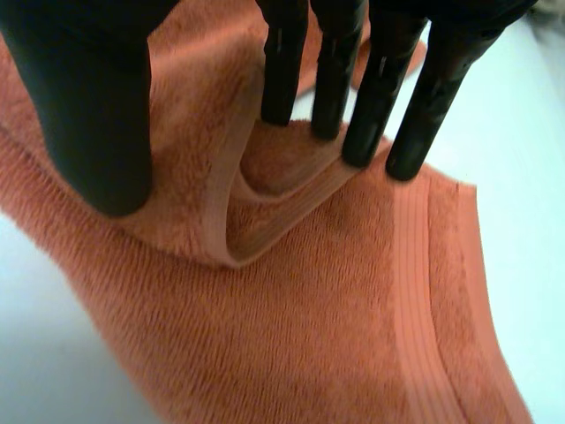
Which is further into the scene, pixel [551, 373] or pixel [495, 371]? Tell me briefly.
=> Pixel [551, 373] sits farther back.
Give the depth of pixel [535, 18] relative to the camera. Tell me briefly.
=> 569 millimeters or so.
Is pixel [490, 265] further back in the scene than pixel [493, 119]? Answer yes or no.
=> no
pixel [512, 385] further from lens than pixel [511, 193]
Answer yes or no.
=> no
